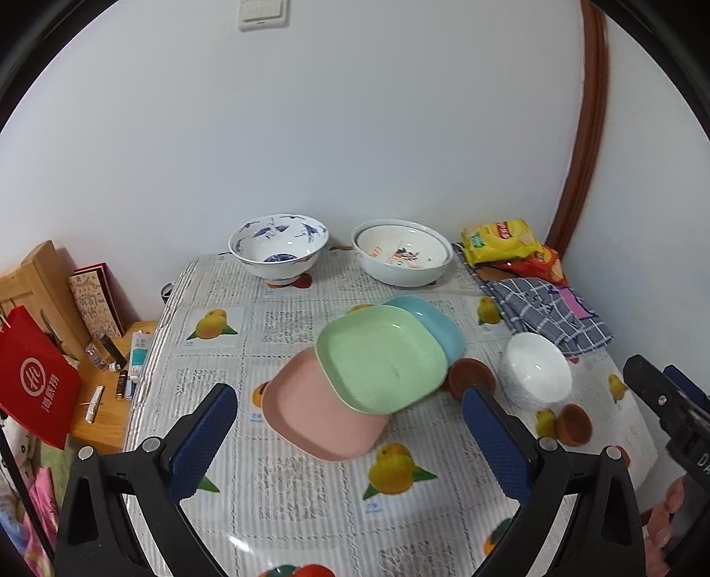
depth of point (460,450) Approximately 28.0 centimetres
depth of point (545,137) Approximately 44.9 centimetres
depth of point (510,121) Approximately 42.9 centimetres
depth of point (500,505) Approximately 22.1 centimetres
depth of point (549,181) Approximately 53.4 centimetres
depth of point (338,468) Approximately 26.3 centimetres
